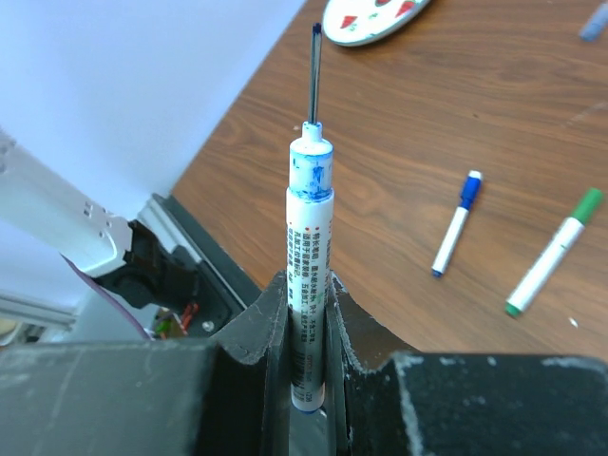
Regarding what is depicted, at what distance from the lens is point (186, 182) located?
71.6 cm

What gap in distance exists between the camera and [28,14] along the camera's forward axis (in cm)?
52.9

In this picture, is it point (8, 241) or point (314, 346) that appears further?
point (8, 241)

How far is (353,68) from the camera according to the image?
0.559 m

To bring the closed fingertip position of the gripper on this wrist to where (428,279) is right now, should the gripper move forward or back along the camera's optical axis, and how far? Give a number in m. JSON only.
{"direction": "forward", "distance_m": 0.211}

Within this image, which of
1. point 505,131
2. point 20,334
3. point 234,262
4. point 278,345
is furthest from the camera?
point 20,334

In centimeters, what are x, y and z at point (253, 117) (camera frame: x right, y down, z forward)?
(-10.5, -20.9, 66.8)

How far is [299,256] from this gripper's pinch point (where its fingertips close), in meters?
0.056

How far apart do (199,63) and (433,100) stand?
18.07 inches

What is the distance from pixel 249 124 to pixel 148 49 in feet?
0.687

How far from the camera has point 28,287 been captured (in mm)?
686

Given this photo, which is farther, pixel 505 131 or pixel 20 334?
pixel 20 334

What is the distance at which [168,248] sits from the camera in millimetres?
650

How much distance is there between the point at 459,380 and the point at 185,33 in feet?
2.499

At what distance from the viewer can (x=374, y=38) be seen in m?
0.535

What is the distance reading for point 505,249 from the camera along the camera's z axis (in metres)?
0.330

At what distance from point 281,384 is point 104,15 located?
69.6 centimetres

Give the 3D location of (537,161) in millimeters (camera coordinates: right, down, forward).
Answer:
(210, -68, 345)

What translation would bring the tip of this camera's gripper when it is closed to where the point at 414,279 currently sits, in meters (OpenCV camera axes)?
(0.103, 0.027, 0.219)

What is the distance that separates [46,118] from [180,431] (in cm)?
72.6

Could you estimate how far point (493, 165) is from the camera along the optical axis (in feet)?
1.208

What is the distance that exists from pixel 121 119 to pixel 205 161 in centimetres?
16.0

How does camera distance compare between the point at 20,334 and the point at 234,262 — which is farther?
the point at 20,334

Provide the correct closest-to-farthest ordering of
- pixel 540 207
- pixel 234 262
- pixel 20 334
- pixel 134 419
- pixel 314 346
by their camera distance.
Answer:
pixel 134 419 < pixel 314 346 < pixel 540 207 < pixel 234 262 < pixel 20 334

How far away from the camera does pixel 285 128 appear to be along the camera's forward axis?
0.598 m

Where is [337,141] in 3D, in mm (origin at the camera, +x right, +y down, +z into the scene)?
(36, -128, 514)

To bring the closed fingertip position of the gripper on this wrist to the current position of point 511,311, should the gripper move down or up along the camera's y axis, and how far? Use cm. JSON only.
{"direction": "down", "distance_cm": 4.5}
